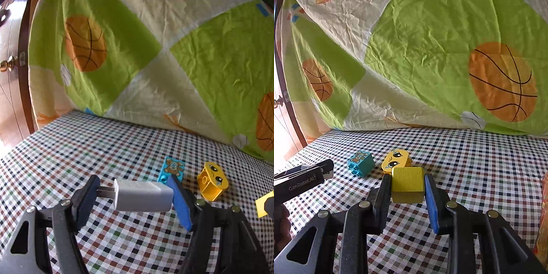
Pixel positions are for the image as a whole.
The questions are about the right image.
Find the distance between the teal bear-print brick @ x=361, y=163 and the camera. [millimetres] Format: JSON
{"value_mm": 234}

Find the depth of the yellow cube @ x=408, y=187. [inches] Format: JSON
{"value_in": 4.3}

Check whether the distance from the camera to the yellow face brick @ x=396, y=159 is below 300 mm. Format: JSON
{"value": true}

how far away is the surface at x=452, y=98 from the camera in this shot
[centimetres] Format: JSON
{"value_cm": 27.3}

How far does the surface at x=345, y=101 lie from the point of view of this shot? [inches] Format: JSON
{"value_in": 14.8}

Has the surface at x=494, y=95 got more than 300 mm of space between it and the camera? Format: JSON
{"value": false}

